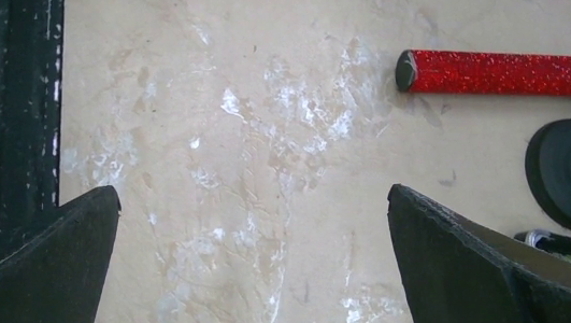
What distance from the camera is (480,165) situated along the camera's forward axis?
1.462 ft

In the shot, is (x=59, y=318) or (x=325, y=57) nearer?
(x=59, y=318)

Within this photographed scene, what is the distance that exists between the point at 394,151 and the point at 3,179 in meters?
0.33

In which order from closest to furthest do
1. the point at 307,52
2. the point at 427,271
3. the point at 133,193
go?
the point at 427,271 < the point at 133,193 < the point at 307,52

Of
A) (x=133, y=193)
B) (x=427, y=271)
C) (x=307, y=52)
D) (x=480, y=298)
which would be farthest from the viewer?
(x=307, y=52)

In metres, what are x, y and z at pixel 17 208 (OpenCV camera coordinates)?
(-0.203, 0.036, 0.341)

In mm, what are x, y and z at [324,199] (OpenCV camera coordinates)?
(32, 32, 403)

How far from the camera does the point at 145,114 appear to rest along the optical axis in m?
0.38

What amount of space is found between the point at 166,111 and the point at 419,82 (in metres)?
0.22

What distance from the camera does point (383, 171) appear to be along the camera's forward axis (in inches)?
16.60

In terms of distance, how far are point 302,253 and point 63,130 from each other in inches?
8.60

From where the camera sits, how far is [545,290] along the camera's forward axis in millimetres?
73

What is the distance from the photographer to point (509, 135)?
0.46m

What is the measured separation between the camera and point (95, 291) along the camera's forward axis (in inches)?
4.97

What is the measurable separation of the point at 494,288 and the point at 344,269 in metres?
0.31

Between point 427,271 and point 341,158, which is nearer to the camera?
point 427,271

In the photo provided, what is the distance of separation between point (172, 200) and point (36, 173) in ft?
0.35

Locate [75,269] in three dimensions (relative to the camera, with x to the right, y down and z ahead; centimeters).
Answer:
(-5.2, 2.6, 11.2)

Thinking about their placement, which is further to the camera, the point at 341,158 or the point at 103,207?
the point at 341,158

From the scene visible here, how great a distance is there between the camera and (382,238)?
407 millimetres

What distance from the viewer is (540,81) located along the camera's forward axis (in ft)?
1.45

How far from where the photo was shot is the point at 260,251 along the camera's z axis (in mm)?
380

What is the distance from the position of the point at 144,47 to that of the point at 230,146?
0.380ft
